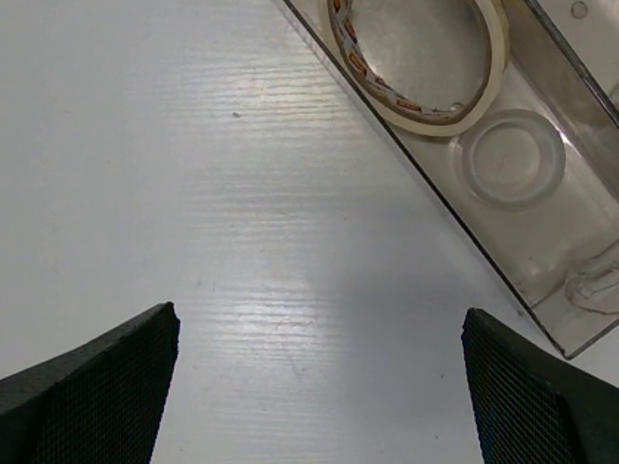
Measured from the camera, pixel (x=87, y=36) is 303 millimeters away.
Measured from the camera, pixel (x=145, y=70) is 303 millimeters away.
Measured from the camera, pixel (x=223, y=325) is 318 millimeters away.
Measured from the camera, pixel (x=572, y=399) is 83 millimeters away.
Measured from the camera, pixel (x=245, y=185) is 307 millimeters away.
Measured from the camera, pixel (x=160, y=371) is 138 millimeters away.
